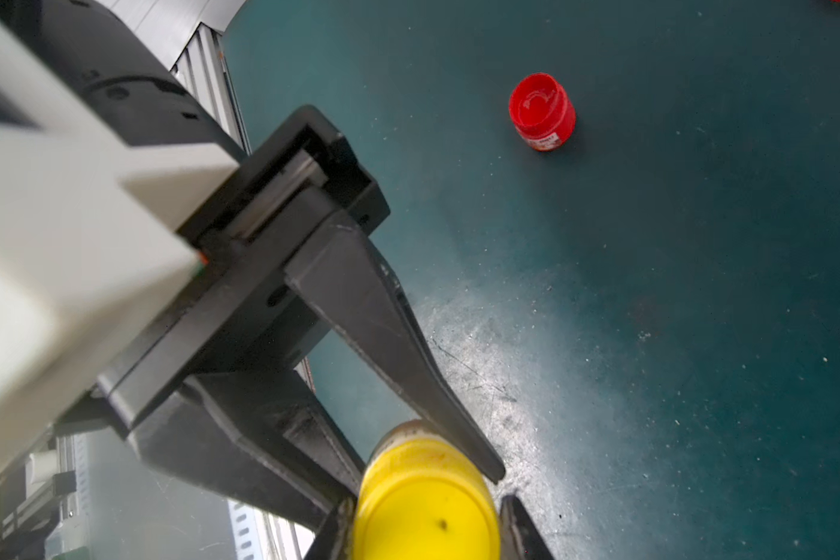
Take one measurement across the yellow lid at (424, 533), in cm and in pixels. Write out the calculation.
Real size ≈ 2.8 cm
Opposite edges: (354, 531), (498, 536)
Size in the image = √((498 - 354)² + (536 - 531)²) = 144 px
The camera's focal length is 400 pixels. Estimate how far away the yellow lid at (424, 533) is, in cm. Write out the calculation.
Depth = focal length × real size / size in the image = 400 × 2.8 / 144 = 7.8 cm
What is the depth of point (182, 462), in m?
0.094
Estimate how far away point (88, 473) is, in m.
0.608
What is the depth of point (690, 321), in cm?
21.3
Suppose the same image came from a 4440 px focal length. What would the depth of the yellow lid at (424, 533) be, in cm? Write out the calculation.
Depth = focal length × real size / size in the image = 4440 × 2.8 / 144 = 86.3 cm
